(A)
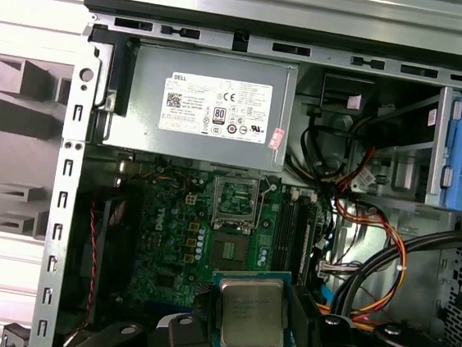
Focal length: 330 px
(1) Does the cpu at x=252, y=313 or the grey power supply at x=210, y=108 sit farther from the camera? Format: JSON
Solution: {"value": "grey power supply"}
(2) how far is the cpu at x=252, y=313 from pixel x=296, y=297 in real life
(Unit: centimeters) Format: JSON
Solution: {"value_cm": 2.8}
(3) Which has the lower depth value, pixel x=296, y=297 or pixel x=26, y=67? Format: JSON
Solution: {"value": "pixel x=296, y=297"}
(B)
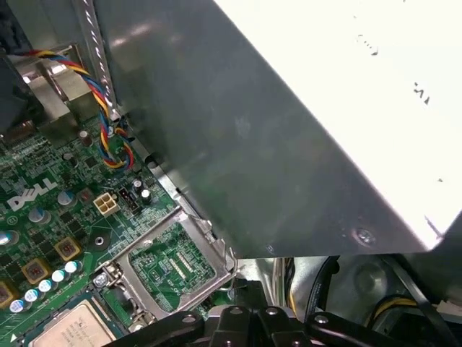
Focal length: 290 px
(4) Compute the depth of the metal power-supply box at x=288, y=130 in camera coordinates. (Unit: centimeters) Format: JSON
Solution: {"value_cm": 6.7}
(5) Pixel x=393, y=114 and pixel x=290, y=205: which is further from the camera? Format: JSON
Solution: {"value": "pixel x=290, y=205"}
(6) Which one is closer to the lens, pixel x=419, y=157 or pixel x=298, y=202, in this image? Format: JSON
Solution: {"value": "pixel x=419, y=157"}
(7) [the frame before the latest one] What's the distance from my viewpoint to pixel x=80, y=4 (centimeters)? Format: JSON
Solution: {"value_cm": 39.4}
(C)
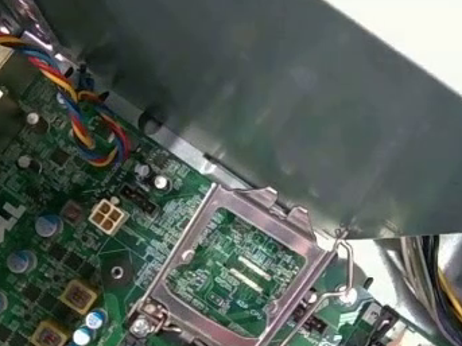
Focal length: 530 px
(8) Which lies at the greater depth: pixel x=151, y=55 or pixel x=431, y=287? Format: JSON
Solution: {"value": "pixel x=431, y=287"}
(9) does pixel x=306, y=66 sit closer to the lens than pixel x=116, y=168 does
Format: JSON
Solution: {"value": true}
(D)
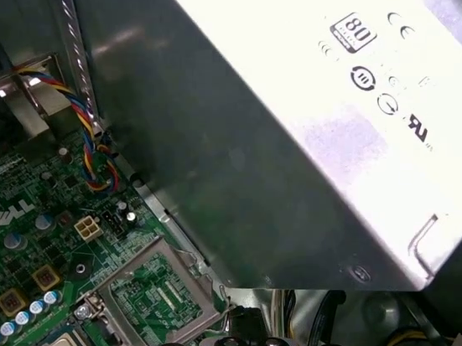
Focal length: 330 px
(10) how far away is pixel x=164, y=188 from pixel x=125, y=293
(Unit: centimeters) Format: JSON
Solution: {"value_cm": 6.1}
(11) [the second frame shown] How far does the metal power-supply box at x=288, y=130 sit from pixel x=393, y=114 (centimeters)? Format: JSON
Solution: {"value_cm": 2.3}
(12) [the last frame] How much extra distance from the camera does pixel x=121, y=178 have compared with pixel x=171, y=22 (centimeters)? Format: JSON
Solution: {"value_cm": 11.9}
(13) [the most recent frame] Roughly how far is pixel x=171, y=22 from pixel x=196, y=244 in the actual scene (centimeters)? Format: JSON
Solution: {"value_cm": 14.4}
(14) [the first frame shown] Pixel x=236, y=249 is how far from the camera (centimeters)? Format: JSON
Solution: {"value_cm": 37.4}
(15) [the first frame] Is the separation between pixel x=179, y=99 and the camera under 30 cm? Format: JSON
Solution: {"value": true}
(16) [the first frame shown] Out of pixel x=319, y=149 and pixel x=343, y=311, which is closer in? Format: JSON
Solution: {"value": "pixel x=343, y=311"}
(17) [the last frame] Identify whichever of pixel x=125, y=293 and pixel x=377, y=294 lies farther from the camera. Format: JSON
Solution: {"value": "pixel x=377, y=294"}
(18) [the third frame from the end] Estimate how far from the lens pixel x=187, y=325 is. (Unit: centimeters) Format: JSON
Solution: {"value_cm": 9.5}
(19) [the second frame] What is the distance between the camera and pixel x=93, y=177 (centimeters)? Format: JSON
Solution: {"value_cm": 17.9}
